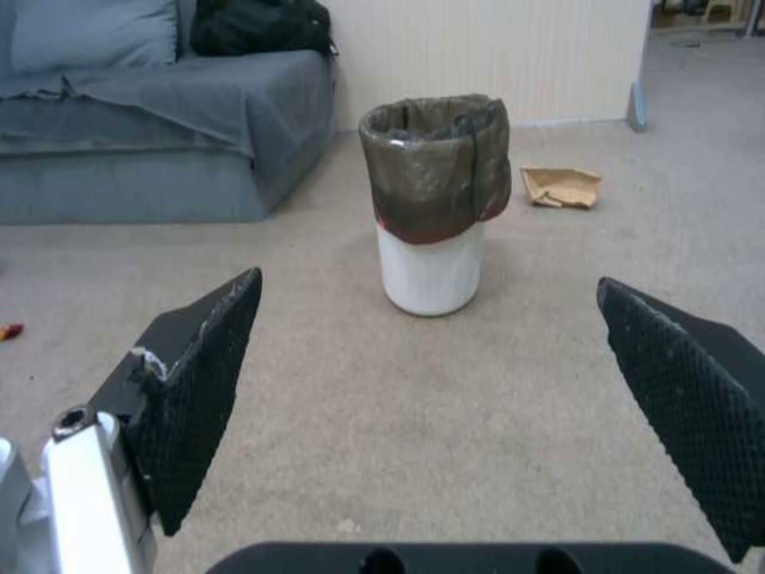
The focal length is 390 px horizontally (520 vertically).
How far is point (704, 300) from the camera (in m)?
0.696
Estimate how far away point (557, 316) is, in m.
0.697
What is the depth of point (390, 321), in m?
0.726
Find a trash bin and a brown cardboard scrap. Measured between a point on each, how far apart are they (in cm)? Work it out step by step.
Trash bin: pixel (434, 200), depth: about 60.9 cm
Brown cardboard scrap: pixel (559, 186), depth: about 101.4 cm
Offset across the image: about 39.1 cm
Depth offset = 101.4 - 60.9 = 40.5 cm
Total distance = sqrt(offset across the image^2 + depth offset^2) = sqrt(39.1^2 + 40.5^2) = 56.3 cm
